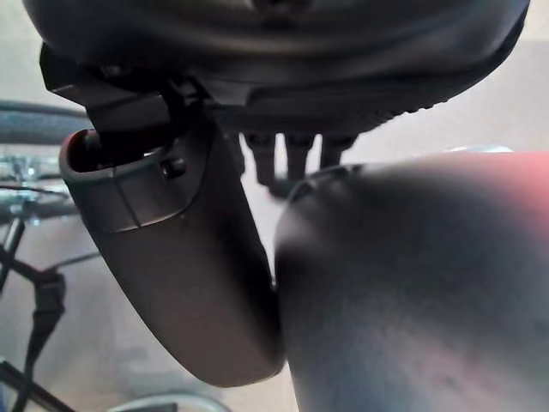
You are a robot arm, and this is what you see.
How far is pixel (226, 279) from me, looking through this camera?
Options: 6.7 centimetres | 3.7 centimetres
6.7 centimetres
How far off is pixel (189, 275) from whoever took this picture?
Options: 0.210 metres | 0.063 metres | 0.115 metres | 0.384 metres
0.063 metres
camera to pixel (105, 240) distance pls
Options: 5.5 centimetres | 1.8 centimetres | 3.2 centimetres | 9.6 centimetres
5.5 centimetres
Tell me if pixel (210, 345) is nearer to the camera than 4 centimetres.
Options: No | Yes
No
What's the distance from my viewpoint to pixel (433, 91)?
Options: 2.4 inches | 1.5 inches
2.4 inches
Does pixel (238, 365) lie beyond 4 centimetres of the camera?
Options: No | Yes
Yes
